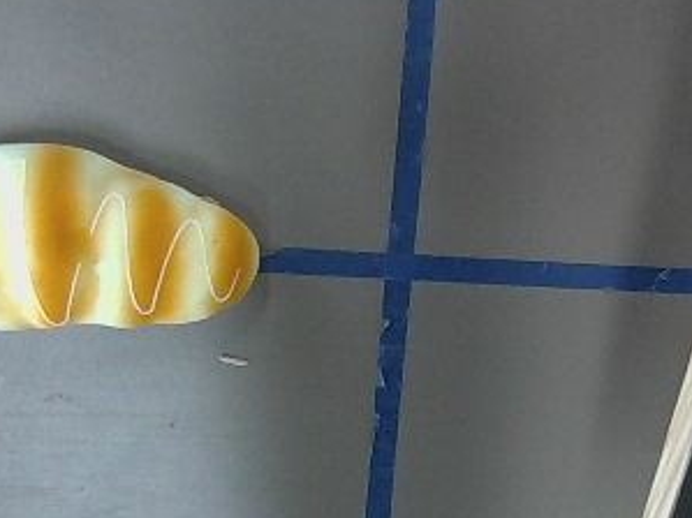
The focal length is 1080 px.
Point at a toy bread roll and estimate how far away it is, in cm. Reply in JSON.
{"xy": [19, 234], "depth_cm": 31.9}
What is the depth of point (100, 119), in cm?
34.3
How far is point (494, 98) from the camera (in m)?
0.36
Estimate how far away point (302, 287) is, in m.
0.37
